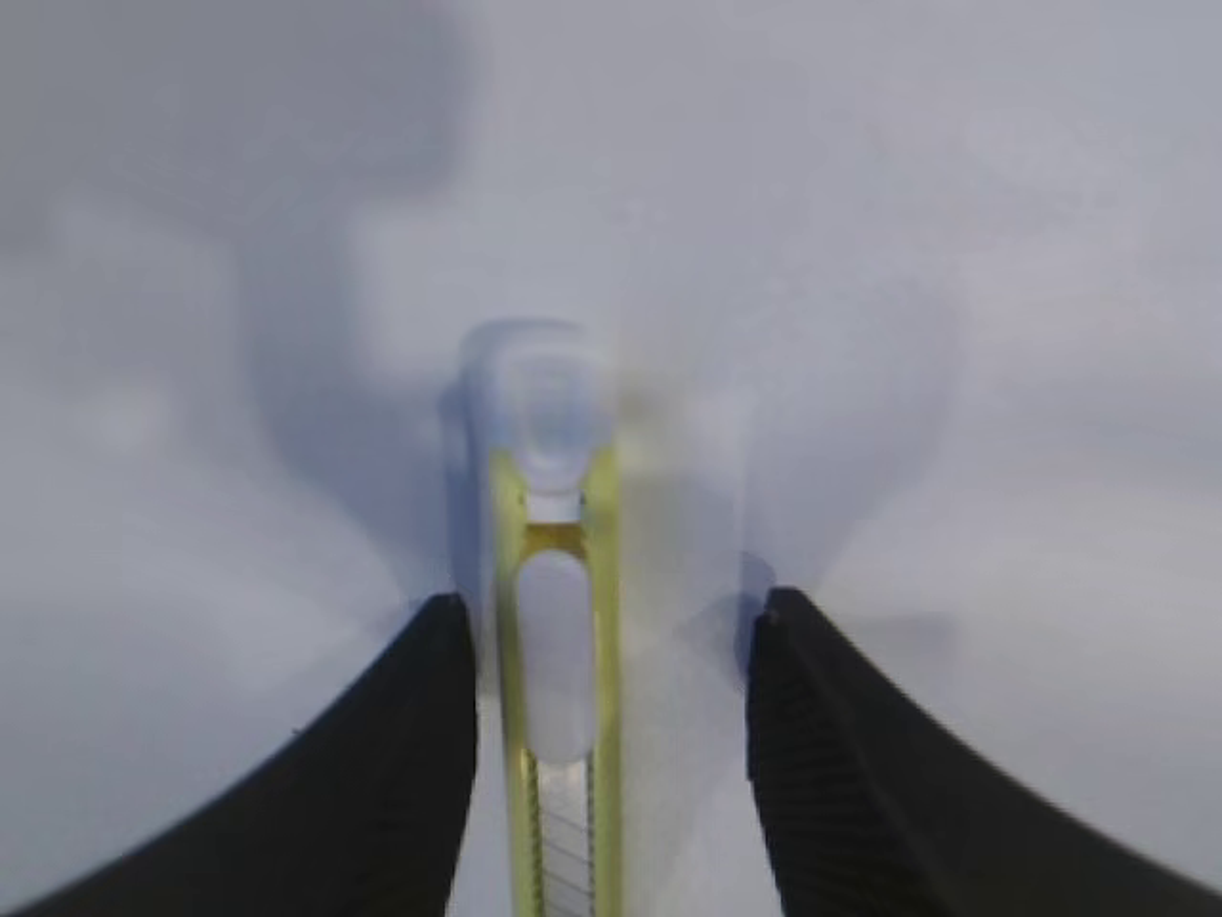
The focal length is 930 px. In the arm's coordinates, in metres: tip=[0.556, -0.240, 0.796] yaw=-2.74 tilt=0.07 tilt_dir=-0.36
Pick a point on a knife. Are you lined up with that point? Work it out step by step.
Knife: pixel (550, 725)
Going straight down, the gripper lands at: (605, 618)
Offset right in the picture ~ -0.006 m
Offset up in the picture ~ -0.008 m
Picture right, in the arm's axes = (cos(yaw), sin(yaw)) = (cos(-2.74), sin(-2.74)) = (-0.920, -0.391)
Picture up, in the arm's axes = (-sin(yaw), cos(yaw)) = (0.391, -0.920)
Move = offset right * picture right + offset up * picture up = -0.006 * (-0.920, -0.391) + (-0.008) * (0.391, -0.920) = (0.002, 0.010) m
Goal = tip + move = (0.556, -0.240) + (0.002, 0.010) = (0.558, -0.230) m
Distance to move = sqrt(0.002**2 + 0.010**2) = 0.010 m
Lined up (within 0.02 m)? 0.010 < 0.02, so yes
